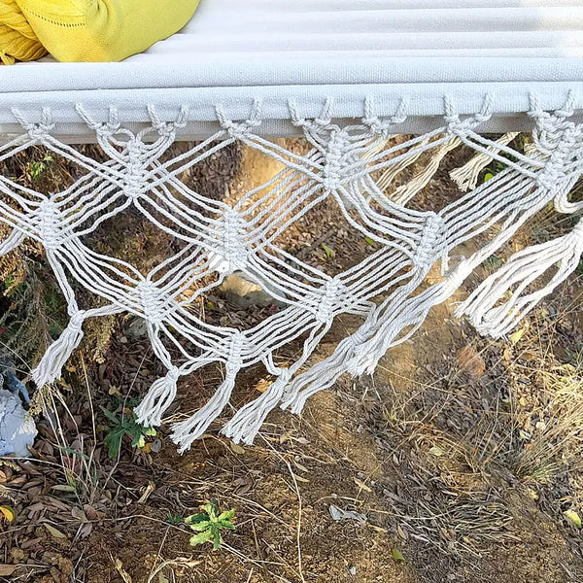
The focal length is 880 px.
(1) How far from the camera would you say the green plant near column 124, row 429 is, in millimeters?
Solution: 1394 mm.
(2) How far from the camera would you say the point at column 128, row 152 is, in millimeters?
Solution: 972 mm.
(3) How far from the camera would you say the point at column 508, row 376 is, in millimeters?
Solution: 1819 mm.
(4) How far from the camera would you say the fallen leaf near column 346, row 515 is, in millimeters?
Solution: 1396 mm.
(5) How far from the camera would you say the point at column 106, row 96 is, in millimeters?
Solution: 950 mm.
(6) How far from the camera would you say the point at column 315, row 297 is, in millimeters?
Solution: 1037 mm.
